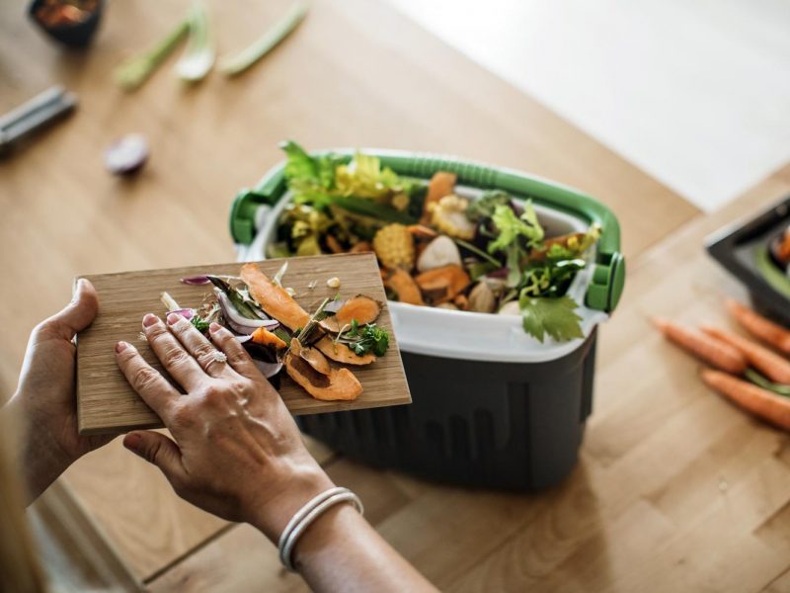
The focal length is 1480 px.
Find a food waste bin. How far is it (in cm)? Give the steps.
Location: (473, 354)
Edges: (331, 152), (562, 478)
Apparent span = sqrt((562 - 331)^2 + (478 - 152)^2) = 400 px
Physical span: about 33.2 cm
Distance from the camera = focal length * physical span / apparent span = 1480 * 33.2 / 400 = 122.8 cm
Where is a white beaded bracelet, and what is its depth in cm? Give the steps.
Location: (310, 518)
Edges: (277, 551), (348, 488)
Apparent span = sqrt((348 - 277)^2 + (551 - 488)^2) = 95 px
Physical span: about 6.3 cm
Distance from the camera = focal length * physical span / apparent span = 1480 * 6.3 / 95 = 98.1 cm
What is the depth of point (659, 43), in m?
1.93
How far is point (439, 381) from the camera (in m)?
1.20
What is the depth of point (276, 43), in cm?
180.5
